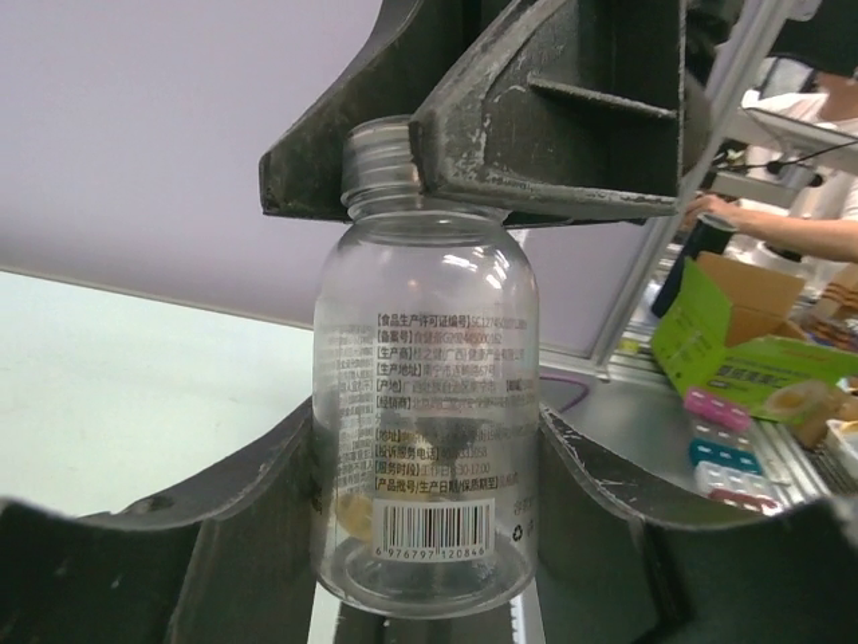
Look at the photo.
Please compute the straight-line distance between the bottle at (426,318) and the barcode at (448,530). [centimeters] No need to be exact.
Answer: The straight-line distance between the bottle at (426,318) and the barcode at (448,530) is 4 centimeters.
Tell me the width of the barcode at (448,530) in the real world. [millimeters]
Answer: The barcode at (448,530) is roughly 11 millimeters across.
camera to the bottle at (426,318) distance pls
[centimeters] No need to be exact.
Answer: The range from the camera to the bottle at (426,318) is 10 centimeters.
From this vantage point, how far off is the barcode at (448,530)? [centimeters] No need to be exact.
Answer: From the viewpoint of this photo, the barcode at (448,530) is 10 centimeters away.
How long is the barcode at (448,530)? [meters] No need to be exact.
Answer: In real life, the barcode at (448,530) is about 0.02 meters long.
